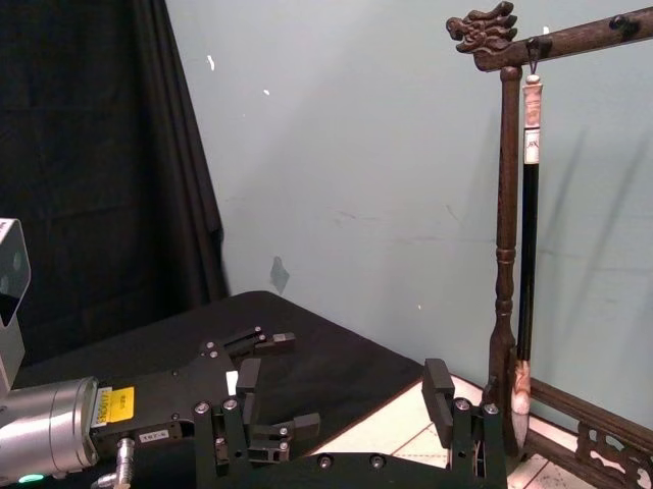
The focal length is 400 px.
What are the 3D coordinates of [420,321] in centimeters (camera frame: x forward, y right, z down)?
(51.8, 12.1, 9.8)

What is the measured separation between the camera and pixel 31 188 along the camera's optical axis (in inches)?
29.69

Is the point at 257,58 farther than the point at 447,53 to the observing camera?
Yes

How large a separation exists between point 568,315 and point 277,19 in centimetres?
55.9

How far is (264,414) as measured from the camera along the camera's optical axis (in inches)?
17.70

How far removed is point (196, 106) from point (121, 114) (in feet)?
0.508

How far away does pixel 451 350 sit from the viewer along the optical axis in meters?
0.490

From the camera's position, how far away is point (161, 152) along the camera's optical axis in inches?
34.17

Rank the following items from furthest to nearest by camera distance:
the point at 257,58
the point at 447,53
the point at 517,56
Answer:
the point at 257,58, the point at 447,53, the point at 517,56

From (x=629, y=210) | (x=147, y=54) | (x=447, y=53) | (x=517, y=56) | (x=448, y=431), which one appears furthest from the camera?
(x=147, y=54)

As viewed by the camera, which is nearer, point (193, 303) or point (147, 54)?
point (147, 54)

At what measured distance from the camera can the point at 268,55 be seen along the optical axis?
2.096 feet

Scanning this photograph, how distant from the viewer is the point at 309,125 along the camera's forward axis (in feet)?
1.978

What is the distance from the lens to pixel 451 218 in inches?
17.83

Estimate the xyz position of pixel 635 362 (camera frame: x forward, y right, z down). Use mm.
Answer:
(342, 265, 101)

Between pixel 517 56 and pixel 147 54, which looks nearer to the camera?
pixel 517 56

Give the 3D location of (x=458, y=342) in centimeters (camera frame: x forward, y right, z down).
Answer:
(47.8, 15.7, 11.7)

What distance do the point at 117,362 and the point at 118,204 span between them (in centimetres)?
39.7

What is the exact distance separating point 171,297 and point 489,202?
32.13 inches

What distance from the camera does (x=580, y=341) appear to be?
37.4 cm

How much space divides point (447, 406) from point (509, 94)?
0.704ft

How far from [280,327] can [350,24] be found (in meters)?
0.435

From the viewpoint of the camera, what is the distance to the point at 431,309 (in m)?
0.501
